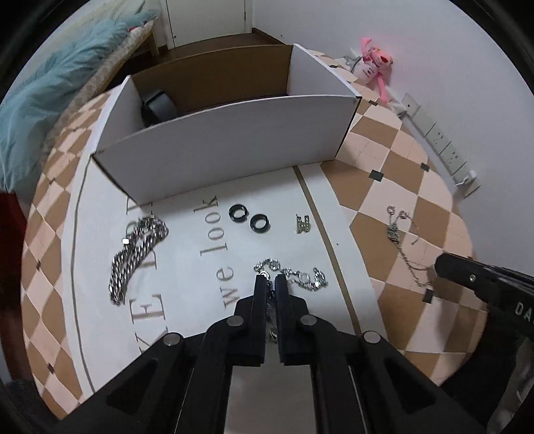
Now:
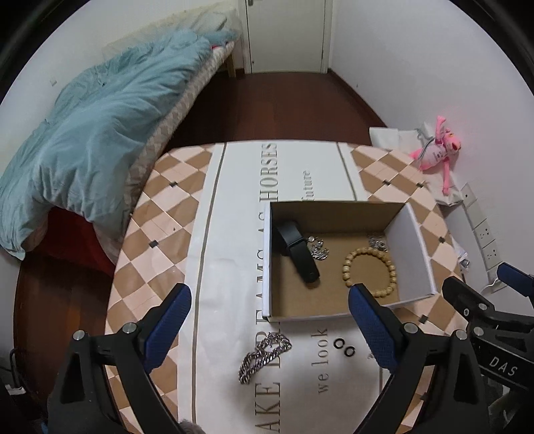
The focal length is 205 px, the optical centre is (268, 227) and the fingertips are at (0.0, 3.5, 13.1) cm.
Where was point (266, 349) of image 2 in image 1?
[137, 243]
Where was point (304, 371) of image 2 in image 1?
[192, 266]
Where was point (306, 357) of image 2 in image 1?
[191, 242]
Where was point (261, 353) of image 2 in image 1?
[131, 249]
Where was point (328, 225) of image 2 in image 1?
[214, 95]
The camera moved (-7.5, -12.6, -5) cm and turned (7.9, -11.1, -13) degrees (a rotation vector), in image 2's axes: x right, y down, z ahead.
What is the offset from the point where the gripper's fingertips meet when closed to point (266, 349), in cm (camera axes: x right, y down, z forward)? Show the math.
Same point in image 1: (137, 243)
Lens distortion: too large to triangulate
Depth by eye ≈ 20.3 cm
Right of the camera ≈ -0.2 cm
Down from the camera ≈ 13.9 cm
From the fingertips = (right, down, depth) − fingertips = (-0.2, 13.9, 20.3) − (0.0, 3.5, 13.1) = (-0.2, 10.4, 7.2) cm
Between the fingers? no
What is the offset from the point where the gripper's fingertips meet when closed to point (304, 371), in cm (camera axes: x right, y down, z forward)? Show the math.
Same point in image 1: (192, 266)
Lens distortion: too large to triangulate
Depth by eye ≈ 18.8 cm
Right of the camera ≈ 4.2 cm
Down from the camera ≈ 16.3 cm
From the fingertips = (right, down, depth) − fingertips = (4.2, 16.3, 18.8) − (0.0, 3.5, 13.1) = (4.2, 12.8, 5.7) cm
Between the fingers? no
